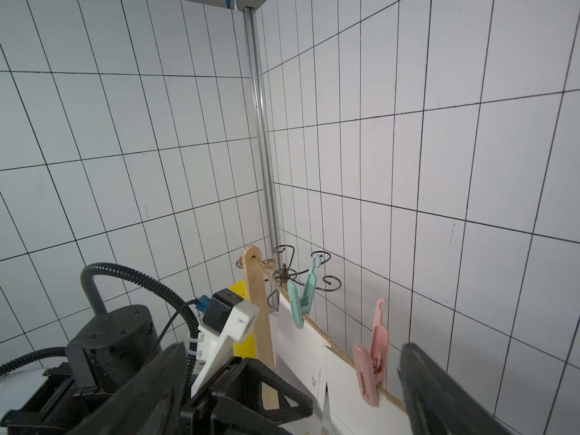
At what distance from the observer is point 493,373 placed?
402 millimetres

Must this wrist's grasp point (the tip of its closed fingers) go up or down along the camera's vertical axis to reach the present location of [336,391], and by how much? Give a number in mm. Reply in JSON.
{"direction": "down", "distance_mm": 105}

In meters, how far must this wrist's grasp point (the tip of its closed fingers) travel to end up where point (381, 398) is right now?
0.134

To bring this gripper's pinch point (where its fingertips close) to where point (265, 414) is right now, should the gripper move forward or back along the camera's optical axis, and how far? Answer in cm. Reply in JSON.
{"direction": "forward", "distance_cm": 15.4}

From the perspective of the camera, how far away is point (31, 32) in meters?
0.492

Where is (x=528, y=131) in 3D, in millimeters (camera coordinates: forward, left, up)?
(300, -298, 100)

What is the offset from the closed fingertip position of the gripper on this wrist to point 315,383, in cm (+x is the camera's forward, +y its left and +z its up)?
(16.9, -2.6, -11.7)

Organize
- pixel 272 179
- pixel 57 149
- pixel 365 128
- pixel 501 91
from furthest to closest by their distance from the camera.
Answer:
pixel 272 179, pixel 57 149, pixel 365 128, pixel 501 91

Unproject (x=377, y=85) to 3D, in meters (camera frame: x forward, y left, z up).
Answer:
(0.453, -0.165, 0.232)

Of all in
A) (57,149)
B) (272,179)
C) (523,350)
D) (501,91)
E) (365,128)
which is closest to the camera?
(501,91)

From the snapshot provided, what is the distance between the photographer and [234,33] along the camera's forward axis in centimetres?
72.4

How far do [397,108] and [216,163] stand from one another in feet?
1.754

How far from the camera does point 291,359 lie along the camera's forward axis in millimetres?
307

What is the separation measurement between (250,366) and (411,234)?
362mm

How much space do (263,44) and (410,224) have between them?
0.635 metres

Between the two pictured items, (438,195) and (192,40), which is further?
(192,40)

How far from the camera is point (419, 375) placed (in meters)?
0.082

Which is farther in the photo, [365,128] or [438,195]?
[365,128]

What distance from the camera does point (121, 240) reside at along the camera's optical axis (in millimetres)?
647

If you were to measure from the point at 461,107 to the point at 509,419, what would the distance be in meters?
0.477

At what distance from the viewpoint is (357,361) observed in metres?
0.184

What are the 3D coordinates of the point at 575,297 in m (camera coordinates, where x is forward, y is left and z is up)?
(0.299, -0.357, -0.093)

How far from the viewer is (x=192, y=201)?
29.05 inches

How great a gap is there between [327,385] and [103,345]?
214 millimetres

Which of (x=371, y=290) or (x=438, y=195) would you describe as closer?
(x=438, y=195)

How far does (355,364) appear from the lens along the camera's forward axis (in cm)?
18.8

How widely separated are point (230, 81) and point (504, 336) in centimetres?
84.6
